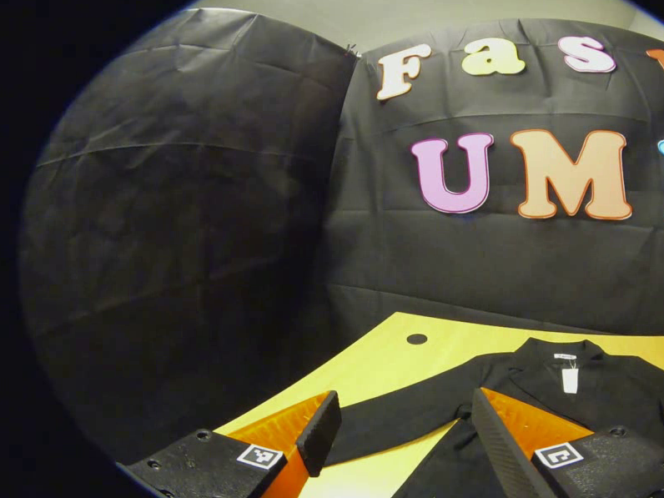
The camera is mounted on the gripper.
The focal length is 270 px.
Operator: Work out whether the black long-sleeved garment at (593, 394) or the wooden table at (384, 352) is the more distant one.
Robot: The wooden table
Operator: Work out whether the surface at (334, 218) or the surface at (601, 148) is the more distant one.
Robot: The surface at (334, 218)
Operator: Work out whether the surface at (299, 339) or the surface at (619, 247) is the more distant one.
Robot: The surface at (299, 339)
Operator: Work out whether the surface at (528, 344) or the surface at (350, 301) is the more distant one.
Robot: The surface at (350, 301)
